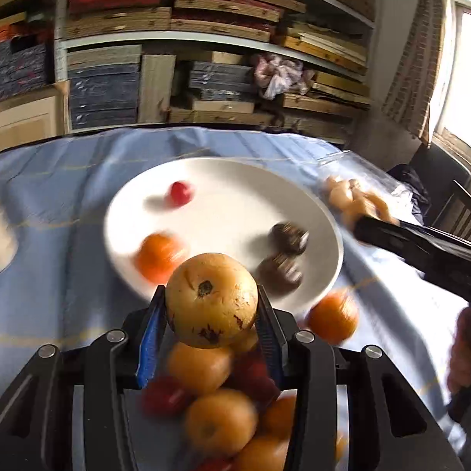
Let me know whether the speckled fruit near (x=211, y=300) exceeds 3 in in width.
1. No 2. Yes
1. No
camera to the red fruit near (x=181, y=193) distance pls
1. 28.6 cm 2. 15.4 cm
1. 28.6 cm
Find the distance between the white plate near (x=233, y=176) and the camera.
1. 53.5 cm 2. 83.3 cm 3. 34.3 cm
3. 34.3 cm
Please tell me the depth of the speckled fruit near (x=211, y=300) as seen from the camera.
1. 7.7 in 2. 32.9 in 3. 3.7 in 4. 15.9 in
3. 3.7 in
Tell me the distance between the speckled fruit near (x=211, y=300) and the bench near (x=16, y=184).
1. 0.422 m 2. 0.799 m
1. 0.422 m
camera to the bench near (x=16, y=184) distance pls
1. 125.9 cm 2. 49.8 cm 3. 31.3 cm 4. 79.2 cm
3. 31.3 cm
